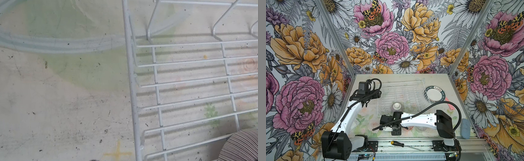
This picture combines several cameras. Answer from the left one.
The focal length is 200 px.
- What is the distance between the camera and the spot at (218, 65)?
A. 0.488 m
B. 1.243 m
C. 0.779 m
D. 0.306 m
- D
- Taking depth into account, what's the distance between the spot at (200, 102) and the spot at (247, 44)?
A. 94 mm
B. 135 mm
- B
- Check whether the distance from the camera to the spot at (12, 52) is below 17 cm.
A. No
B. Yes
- A
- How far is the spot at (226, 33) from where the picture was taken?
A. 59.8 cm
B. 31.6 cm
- B
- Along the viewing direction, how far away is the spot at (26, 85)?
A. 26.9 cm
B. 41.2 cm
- A
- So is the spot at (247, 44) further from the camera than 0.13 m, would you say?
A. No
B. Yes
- B
